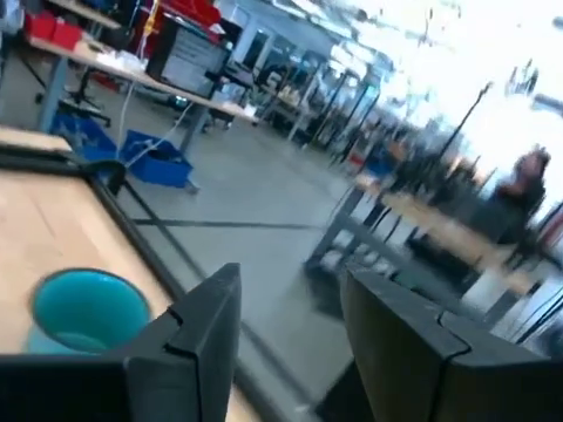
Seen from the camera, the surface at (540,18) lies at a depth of 411 cm.
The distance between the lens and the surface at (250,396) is 47 cm.
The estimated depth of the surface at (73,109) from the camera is 273 cm.
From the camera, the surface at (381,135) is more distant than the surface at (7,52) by 325 cm.
